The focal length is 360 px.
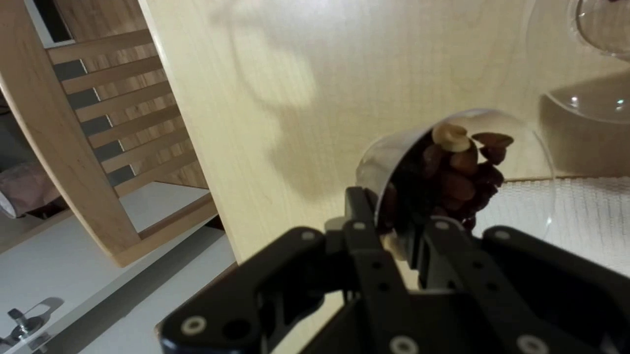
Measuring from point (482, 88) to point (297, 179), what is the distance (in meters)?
0.221

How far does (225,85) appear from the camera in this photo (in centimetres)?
41.3

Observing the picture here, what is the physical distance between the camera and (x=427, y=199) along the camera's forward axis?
6.59 inches

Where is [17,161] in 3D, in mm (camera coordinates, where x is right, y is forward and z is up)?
(-2852, 3441, 154)

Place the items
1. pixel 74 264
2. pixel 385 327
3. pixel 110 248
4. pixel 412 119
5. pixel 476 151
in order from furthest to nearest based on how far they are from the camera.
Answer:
pixel 74 264 → pixel 110 248 → pixel 412 119 → pixel 476 151 → pixel 385 327

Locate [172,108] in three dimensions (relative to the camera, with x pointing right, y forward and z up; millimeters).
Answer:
(-260, 649, 125)

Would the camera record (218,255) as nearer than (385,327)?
No

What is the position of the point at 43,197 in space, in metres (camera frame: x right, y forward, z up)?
(-2.181, 2.877, -0.157)

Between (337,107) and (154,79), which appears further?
(154,79)

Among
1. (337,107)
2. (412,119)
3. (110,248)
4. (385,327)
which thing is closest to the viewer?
(385,327)

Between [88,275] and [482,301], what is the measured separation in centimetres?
169.8

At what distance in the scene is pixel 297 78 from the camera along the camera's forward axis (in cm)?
35.1

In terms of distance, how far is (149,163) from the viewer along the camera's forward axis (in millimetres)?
653

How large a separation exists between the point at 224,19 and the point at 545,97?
0.297 m

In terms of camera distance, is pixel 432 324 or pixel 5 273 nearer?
pixel 432 324

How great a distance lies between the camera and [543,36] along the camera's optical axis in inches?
9.03

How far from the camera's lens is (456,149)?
167 mm

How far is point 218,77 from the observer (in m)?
0.413

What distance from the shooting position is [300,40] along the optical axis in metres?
0.329

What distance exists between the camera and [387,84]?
0.303 meters

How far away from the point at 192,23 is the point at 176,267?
145.2cm

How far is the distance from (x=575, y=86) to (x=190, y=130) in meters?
0.426

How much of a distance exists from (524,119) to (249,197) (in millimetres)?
338
